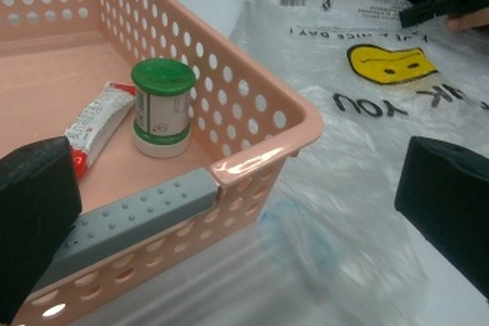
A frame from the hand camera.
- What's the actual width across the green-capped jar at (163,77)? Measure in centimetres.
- roughly 3.1 centimetres
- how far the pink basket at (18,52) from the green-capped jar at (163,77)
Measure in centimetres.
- Best guess: 17.7 centimetres.
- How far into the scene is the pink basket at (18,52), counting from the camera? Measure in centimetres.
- It's about 28.5 centimetres away.
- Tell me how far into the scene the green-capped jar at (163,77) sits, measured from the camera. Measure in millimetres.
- I'd estimate 198 millimetres.
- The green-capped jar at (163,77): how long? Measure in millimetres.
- Best guess, 64 millimetres.
